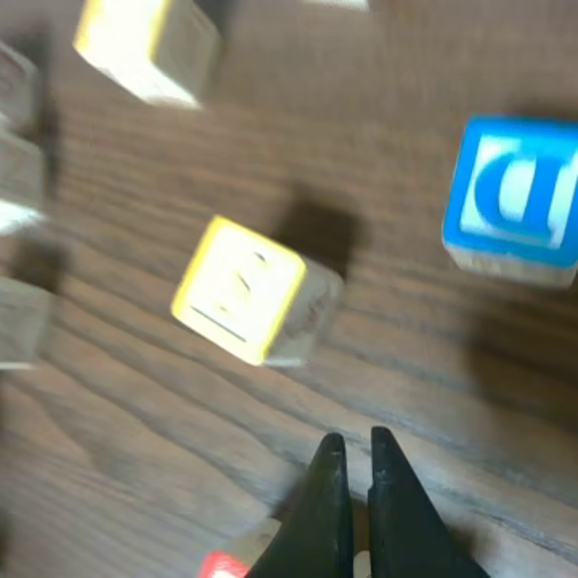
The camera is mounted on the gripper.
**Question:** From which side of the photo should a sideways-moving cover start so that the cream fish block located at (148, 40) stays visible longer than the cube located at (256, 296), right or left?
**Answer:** Right.

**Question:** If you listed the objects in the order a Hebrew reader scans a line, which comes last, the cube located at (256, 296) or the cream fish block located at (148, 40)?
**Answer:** The cream fish block.

